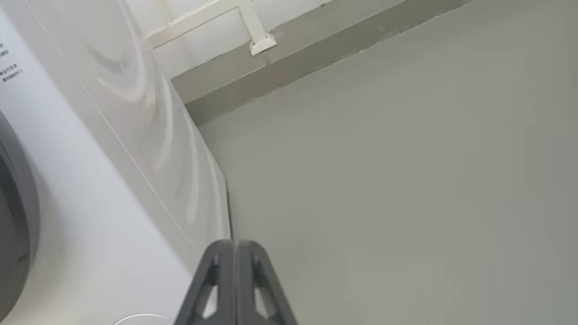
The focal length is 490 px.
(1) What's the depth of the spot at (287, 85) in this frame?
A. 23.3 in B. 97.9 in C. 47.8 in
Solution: C.
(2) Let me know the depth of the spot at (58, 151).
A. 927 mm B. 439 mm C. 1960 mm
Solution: B.
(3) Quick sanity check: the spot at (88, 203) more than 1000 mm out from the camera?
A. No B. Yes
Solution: A.
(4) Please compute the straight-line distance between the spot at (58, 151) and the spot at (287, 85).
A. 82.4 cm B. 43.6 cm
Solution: A.
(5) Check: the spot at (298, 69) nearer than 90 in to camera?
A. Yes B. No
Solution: A.
